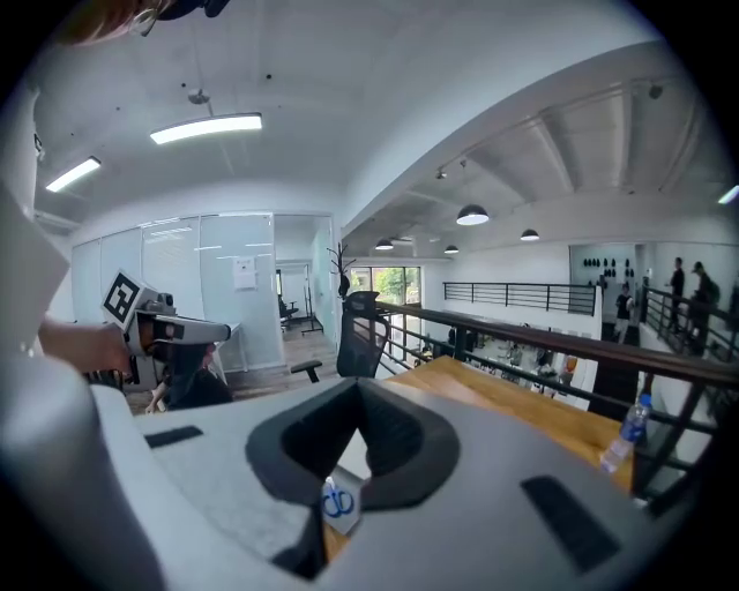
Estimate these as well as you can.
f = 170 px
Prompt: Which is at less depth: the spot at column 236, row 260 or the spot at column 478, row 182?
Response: The spot at column 236, row 260

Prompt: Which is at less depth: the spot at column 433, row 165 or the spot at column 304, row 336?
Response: The spot at column 433, row 165

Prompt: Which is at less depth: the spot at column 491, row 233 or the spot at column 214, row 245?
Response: The spot at column 214, row 245

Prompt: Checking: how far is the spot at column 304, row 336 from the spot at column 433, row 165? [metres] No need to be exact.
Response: About 4.2 metres

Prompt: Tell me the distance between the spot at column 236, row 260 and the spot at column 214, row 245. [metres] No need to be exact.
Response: About 0.4 metres

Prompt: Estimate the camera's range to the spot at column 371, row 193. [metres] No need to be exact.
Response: About 1.9 metres

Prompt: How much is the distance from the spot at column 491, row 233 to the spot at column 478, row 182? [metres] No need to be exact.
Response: About 2.3 metres

